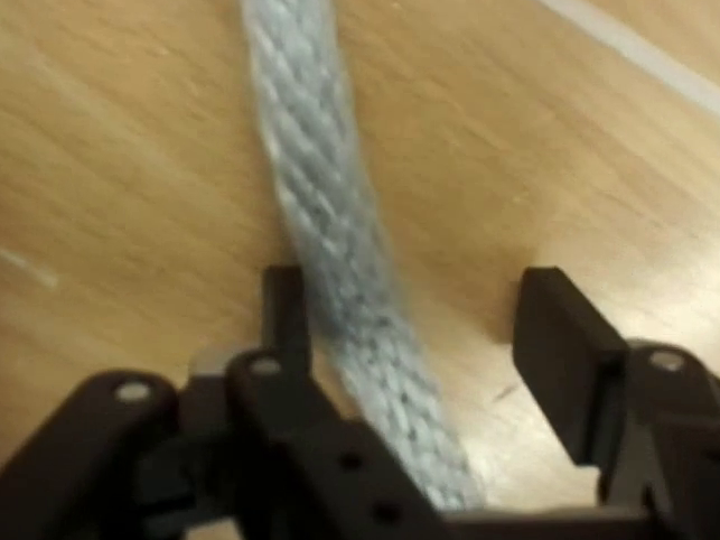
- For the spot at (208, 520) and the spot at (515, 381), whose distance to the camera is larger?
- The spot at (515, 381)
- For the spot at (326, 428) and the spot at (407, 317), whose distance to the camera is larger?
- The spot at (407, 317)
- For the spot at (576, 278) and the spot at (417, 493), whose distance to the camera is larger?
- The spot at (576, 278)
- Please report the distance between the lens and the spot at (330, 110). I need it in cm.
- About 14.8 cm
